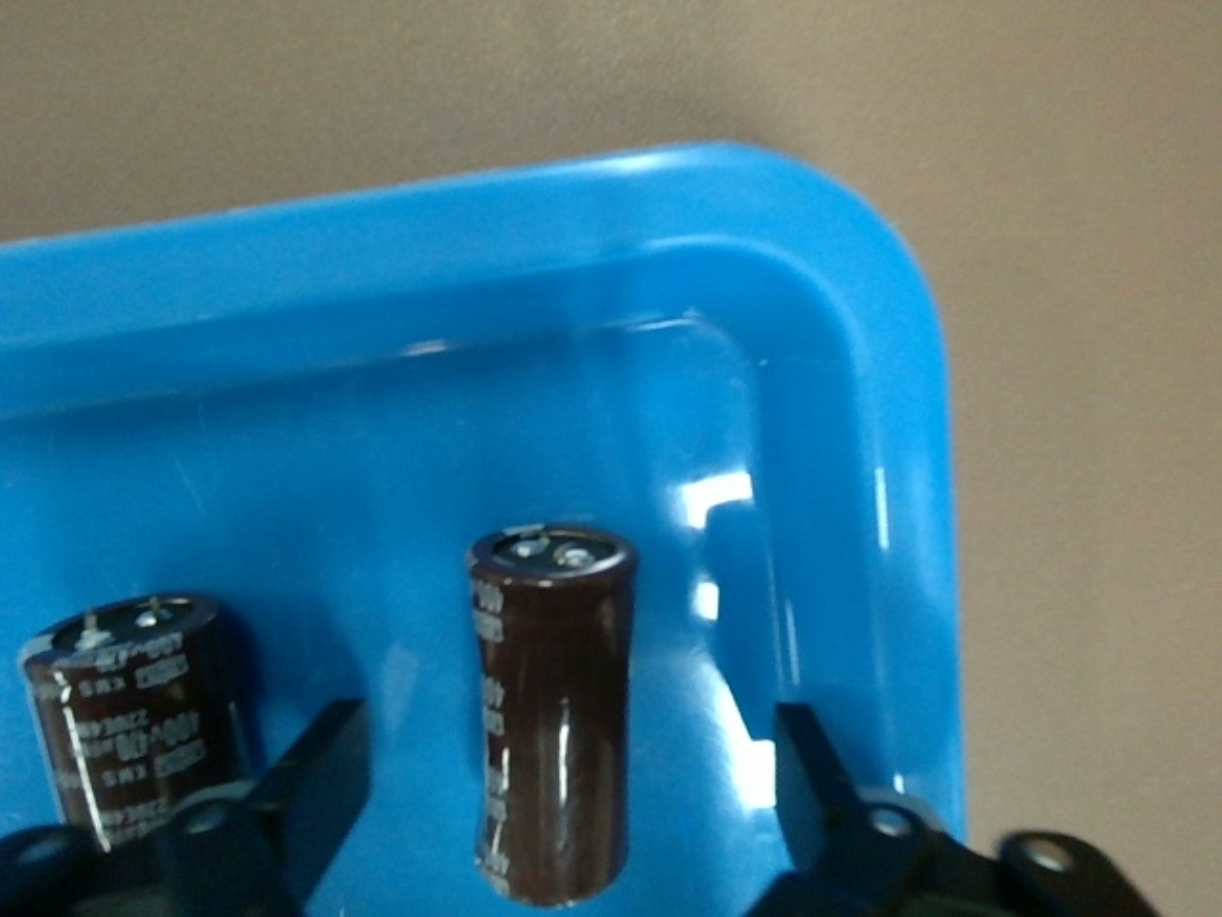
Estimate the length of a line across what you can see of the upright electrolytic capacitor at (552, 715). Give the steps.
Real size ≈ 2.4 cm
Opposite edges: (484, 715), (627, 715)
Size in the image = 627 − 484 = 143 px
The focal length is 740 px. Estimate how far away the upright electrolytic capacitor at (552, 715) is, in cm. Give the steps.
Depth = focal length × real size ÷ size in the image = 740 × 2.4 ÷ 143 = 12.4 cm
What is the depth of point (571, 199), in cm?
10.2
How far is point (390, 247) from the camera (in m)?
0.103
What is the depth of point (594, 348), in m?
0.137
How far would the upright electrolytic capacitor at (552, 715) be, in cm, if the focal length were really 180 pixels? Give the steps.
Depth = focal length × real size ÷ size in the image = 180 × 2.4 ÷ 143 = 3.0 cm
